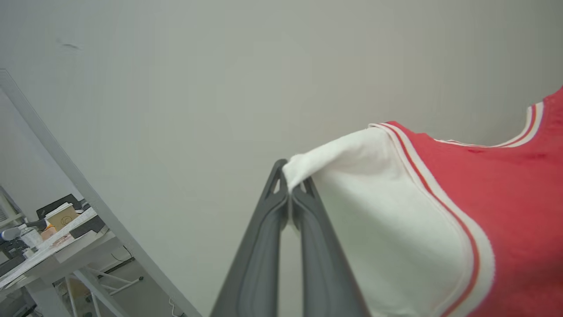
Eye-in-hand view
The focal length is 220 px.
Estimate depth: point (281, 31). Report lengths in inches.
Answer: Approximately 12.9 inches.
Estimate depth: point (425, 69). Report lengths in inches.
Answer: Approximately 14.3 inches.
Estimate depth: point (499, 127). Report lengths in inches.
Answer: Approximately 14.5 inches.
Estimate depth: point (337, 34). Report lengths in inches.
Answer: Approximately 13.5 inches.
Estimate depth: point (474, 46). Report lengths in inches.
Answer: Approximately 14.2 inches.
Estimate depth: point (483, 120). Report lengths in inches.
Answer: Approximately 14.3 inches.
